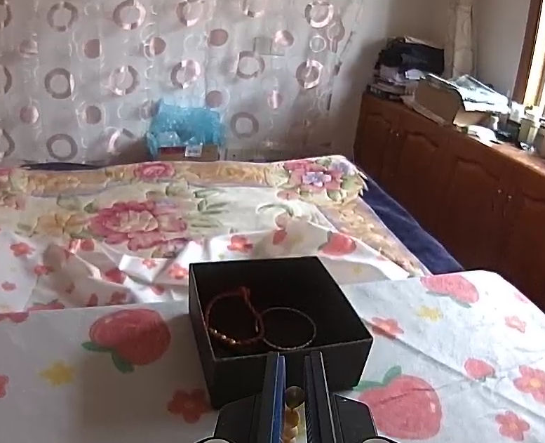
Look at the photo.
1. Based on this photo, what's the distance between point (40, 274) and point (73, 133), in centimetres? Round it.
128 cm
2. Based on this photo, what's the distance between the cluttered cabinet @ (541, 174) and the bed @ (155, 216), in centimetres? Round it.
129 cm
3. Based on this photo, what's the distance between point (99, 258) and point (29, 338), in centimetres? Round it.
59 cm
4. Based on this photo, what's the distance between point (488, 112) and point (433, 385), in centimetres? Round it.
171 cm
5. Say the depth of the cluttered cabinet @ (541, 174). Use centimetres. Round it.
131 cm
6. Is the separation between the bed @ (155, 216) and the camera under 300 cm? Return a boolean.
true
